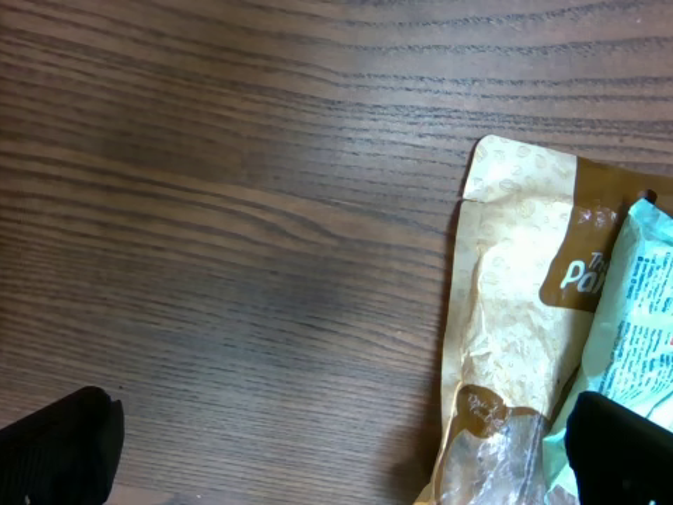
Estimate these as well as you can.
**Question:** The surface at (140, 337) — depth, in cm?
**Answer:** 20.3 cm from the camera.

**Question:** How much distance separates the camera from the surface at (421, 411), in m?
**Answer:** I'd say 0.222 m.

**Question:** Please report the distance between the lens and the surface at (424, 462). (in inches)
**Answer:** It's about 9.1 in away.

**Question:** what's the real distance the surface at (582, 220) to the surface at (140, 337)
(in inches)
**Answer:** I'd say 7.8 in.

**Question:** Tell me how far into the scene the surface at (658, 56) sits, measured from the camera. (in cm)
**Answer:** About 18.1 cm.

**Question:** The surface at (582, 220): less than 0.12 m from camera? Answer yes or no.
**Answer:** No.

